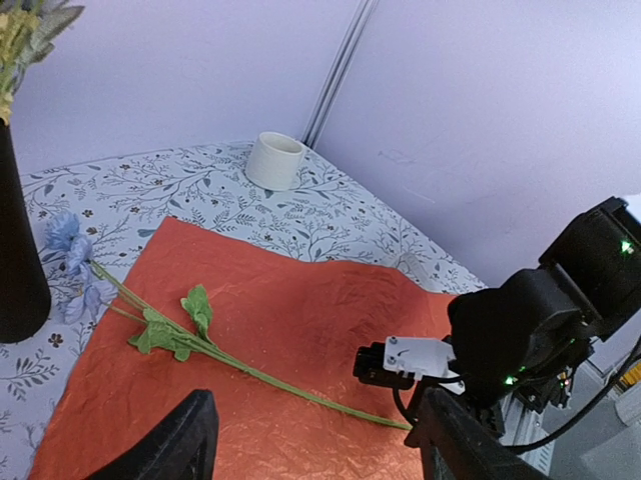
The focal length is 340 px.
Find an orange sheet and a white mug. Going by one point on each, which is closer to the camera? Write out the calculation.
Orange sheet: at (294, 319), depth ≈ 42.5 cm
White mug: at (276, 154), depth ≈ 60.1 cm
Comparison: 42.5 < 60.1
Answer: orange sheet
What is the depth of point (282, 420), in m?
0.31
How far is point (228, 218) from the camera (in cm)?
53.7
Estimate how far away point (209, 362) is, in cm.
33.2
